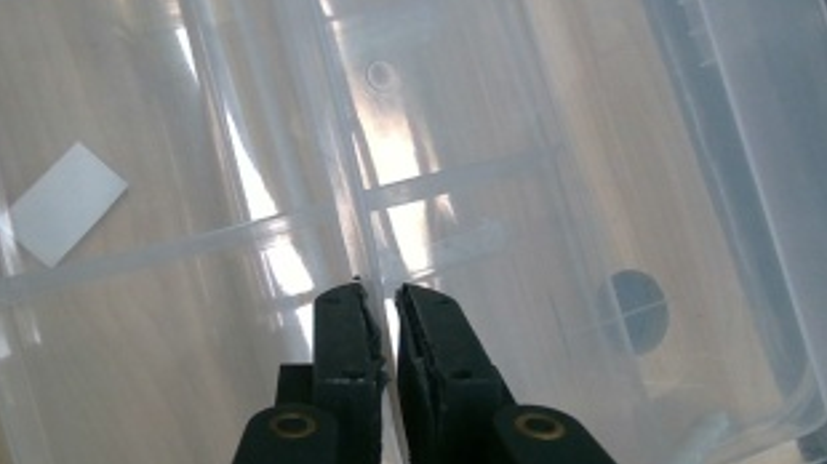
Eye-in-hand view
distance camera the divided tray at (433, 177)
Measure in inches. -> Around 12 in.
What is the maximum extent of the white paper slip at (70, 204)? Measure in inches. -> 2 in, roughly.
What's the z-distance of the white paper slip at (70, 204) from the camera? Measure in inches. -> The depth is 10 in.
